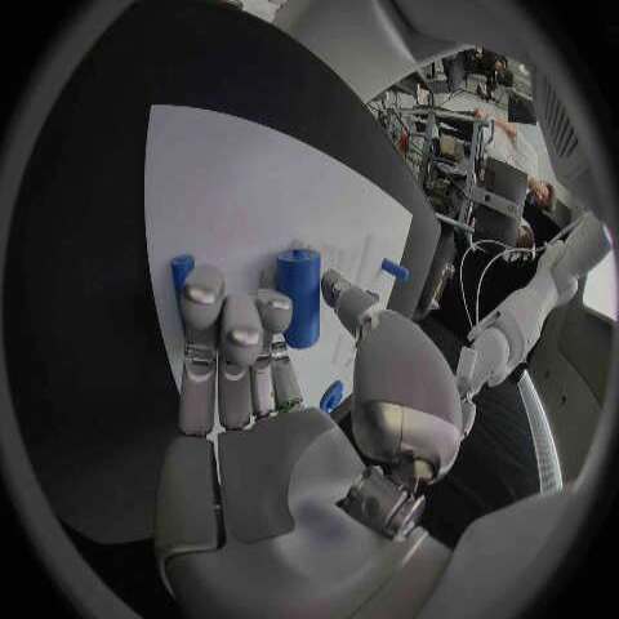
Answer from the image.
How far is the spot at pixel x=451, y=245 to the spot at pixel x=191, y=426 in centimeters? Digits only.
167.5
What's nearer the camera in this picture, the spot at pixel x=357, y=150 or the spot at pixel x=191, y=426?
spot at pixel x=191, y=426
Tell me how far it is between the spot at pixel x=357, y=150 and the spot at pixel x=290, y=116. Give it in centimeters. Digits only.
8.5
